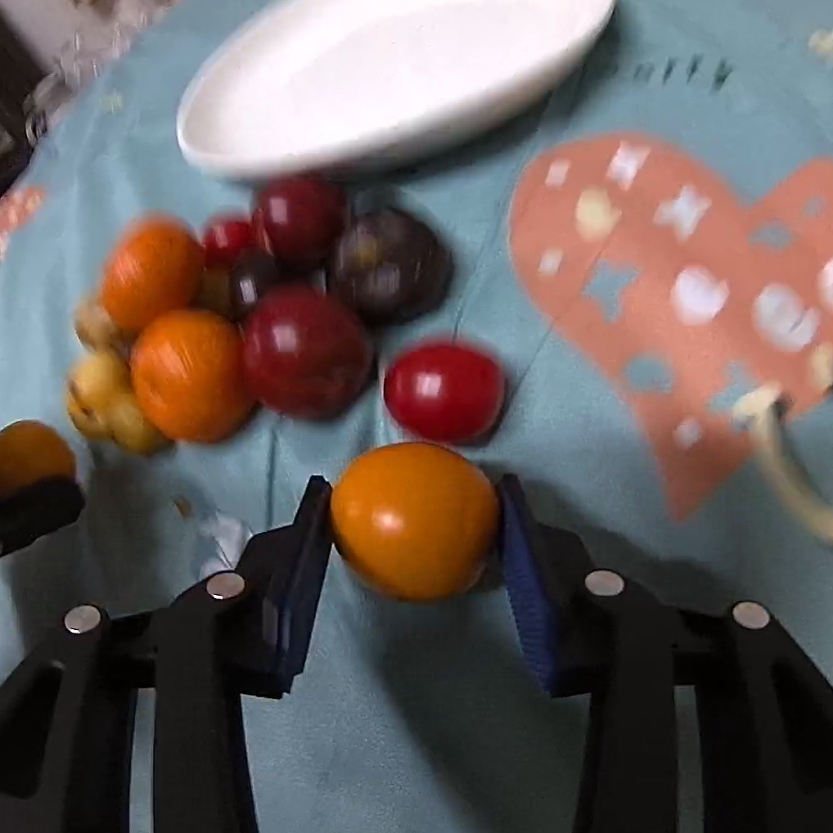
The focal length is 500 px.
| width of the small orange fruit in scene | 3.6 centimeters. |
